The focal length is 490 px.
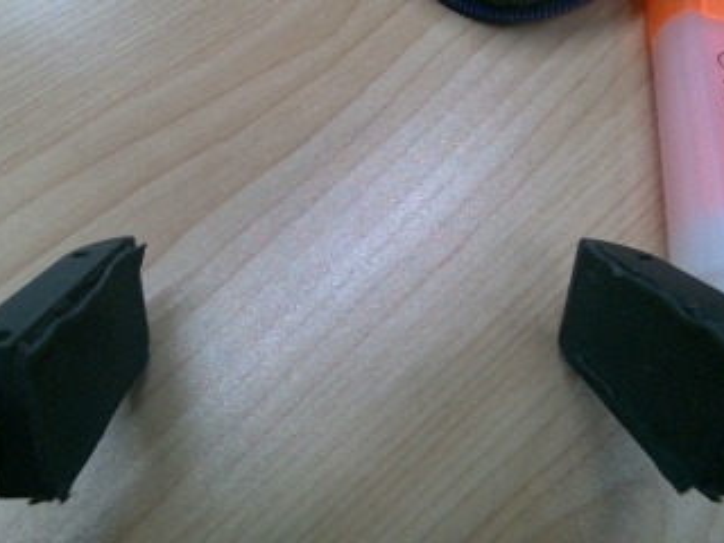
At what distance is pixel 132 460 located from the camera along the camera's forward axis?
89 millimetres

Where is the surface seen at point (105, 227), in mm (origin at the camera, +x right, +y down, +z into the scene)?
(-58, -10, 107)

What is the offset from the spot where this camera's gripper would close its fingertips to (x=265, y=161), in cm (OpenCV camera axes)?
(-2.4, -2.9, 0.5)

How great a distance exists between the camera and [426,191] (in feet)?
0.386

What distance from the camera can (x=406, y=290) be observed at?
0.107 meters

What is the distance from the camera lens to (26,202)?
108 millimetres

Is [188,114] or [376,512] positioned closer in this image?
[376,512]

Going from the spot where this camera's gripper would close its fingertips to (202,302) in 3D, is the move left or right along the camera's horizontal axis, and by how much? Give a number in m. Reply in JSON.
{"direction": "left", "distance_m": 0.035}

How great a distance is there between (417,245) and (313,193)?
2.7 cm

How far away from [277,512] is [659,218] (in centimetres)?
10.6

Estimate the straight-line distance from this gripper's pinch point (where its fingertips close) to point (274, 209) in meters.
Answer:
0.027

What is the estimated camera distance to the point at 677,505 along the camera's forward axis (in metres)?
0.094

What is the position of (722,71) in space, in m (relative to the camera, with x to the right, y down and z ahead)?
(0.084, -0.047, 0.121)

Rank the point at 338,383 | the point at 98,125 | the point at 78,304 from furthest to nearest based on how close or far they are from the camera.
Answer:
the point at 98,125, the point at 338,383, the point at 78,304

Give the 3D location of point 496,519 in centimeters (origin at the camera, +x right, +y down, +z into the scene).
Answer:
(2.4, 4.5, 9.0)

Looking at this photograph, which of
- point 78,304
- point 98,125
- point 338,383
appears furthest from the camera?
point 98,125

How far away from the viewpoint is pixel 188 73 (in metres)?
0.127

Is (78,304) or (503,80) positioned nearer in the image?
(78,304)

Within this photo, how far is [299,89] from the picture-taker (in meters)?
0.127

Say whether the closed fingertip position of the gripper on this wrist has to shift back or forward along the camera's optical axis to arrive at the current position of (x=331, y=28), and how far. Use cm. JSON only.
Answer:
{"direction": "forward", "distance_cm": 2.5}

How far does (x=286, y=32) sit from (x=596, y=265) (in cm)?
10.4

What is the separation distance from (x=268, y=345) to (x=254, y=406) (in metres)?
0.012

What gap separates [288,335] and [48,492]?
5.0 centimetres

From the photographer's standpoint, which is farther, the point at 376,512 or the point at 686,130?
the point at 686,130

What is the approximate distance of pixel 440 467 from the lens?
93 millimetres

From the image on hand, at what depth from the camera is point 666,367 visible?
0.068m
